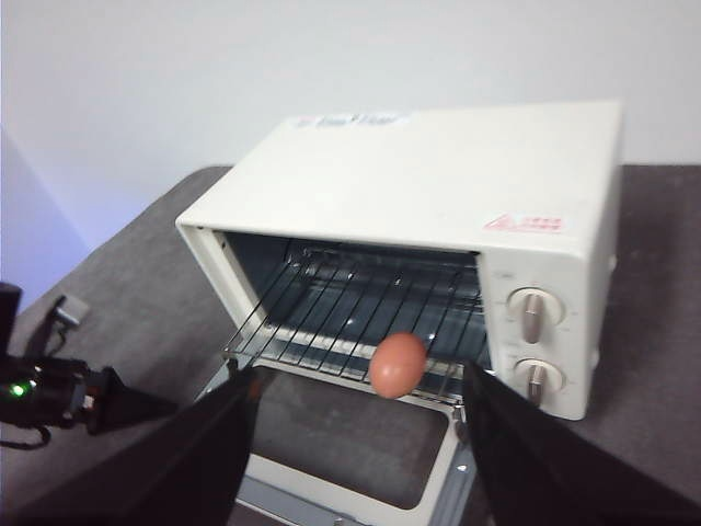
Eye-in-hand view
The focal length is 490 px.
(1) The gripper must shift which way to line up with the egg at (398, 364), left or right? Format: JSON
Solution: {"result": "right"}
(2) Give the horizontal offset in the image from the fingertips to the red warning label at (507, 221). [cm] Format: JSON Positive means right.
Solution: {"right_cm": 10.1}
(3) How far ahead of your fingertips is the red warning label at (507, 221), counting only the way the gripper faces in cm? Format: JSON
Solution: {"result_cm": 22.2}
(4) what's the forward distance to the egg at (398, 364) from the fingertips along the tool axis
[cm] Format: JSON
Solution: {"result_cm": 25.0}
